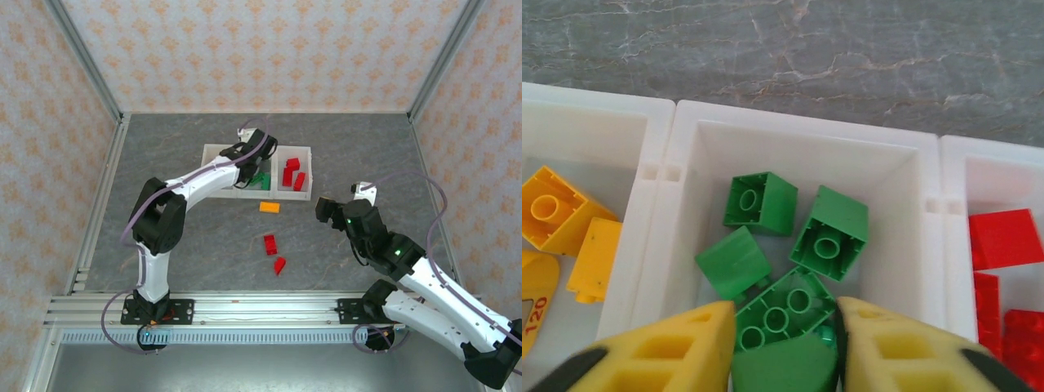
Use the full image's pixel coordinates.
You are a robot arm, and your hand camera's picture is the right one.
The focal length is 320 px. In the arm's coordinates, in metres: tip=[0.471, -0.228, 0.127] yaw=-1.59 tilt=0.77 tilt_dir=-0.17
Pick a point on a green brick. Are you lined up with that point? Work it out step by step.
Green brick: at (783, 370)
Going straight down, the gripper lands at: (763, 307)
Error right in the image ≈ -0.001 m
Error up in the image ≈ -0.014 m
Image right, in the arm's axes = (cos(yaw), sin(yaw)) = (cos(-1.59), sin(-1.59)) = (-0.019, -1.000)
Image up, in the arm's axes = (-sin(yaw), cos(yaw)) = (1.000, -0.019)
Move = error right · image right + error up · image up = -0.001 · (-0.019, -1.000) + (-0.014) · (1.000, -0.019) = (-0.014, 0.001) m
Goal = tip + move = (0.471, -0.228) + (-0.014, 0.001) = (0.457, -0.227) m
Length of the move = √((-0.014)² + 0.001²) = 0.014 m
Lined up (within 0.02 m)? 0.014 < 0.02, so yes
